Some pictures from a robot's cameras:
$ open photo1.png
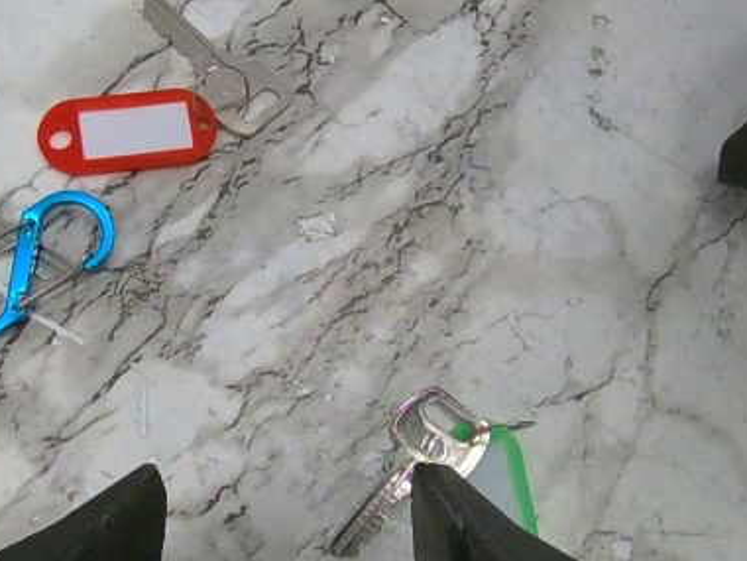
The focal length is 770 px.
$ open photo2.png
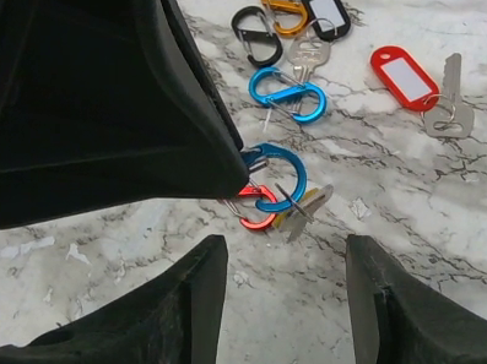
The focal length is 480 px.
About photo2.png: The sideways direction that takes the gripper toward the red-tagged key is right.
